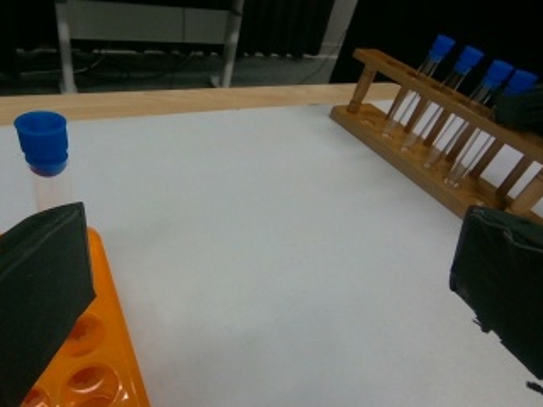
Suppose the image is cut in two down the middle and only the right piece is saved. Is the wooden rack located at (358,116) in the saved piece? yes
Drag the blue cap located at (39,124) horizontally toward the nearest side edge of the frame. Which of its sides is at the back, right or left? right
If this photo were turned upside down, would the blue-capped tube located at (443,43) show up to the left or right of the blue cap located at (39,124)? left
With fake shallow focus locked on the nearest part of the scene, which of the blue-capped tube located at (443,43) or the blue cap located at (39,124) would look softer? the blue-capped tube
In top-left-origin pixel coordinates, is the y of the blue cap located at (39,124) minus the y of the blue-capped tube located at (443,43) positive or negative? positive
